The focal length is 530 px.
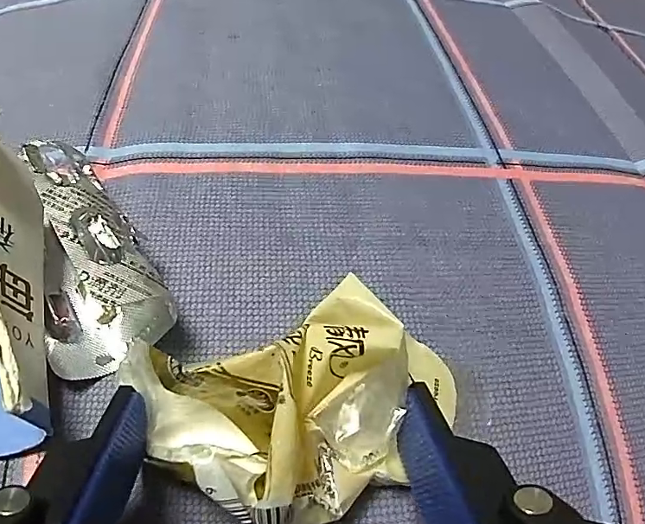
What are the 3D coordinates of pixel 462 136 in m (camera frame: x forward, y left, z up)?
(0.212, -0.059, 0.052)

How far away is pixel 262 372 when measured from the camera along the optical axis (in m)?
0.113

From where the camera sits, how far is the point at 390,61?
9.67 inches

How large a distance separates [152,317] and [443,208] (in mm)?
105

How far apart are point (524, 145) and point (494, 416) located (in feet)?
0.411

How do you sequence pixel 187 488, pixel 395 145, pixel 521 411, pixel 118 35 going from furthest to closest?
pixel 118 35
pixel 395 145
pixel 521 411
pixel 187 488

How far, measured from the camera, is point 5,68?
0.227 m

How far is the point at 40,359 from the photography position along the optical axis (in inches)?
4.37

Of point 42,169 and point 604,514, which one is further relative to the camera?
point 42,169

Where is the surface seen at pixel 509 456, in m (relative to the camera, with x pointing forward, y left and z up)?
(0.129, -0.050, -0.051)

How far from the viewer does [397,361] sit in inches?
4.45

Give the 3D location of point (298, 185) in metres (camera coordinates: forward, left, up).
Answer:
(0.185, 0.008, 0.027)

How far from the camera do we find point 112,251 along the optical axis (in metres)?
0.134

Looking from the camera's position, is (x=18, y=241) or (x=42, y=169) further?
(x=42, y=169)

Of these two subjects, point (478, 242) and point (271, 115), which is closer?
point (478, 242)

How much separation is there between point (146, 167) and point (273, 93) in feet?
0.219

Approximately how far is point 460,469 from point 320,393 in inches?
1.37

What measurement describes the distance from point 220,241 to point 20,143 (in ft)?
0.338

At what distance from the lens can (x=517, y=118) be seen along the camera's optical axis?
22.5cm

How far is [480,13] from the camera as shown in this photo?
298 millimetres

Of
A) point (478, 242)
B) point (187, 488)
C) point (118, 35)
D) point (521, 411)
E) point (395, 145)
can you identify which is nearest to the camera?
point (187, 488)

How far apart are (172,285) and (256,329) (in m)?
0.029

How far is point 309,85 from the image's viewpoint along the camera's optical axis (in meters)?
0.225
